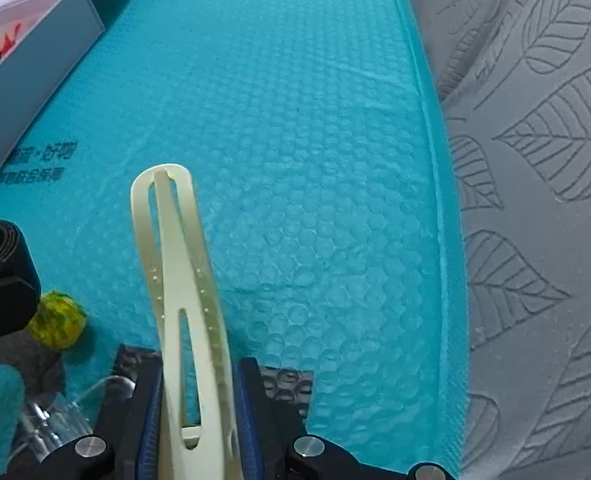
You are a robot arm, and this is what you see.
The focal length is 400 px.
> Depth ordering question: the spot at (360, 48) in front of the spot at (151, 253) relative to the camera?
No.
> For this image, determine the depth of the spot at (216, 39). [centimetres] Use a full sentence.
In this image, the depth of the spot at (216, 39) is roughly 26.6 cm.
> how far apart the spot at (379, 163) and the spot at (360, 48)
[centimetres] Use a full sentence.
Taking depth into account, the spot at (379, 163) and the spot at (360, 48) are 9.7 cm apart.
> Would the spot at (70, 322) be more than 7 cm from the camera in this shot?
Yes.
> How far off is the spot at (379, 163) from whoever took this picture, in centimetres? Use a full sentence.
The spot at (379, 163) has a depth from the camera of 19.3 cm.
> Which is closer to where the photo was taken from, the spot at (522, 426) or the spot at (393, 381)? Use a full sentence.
Of the spot at (522, 426) and the spot at (393, 381), the lower depth value goes to the spot at (393, 381).
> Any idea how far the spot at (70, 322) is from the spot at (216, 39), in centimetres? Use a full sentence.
A straight line from the spot at (70, 322) to the spot at (216, 39) would be 22.2 cm long.
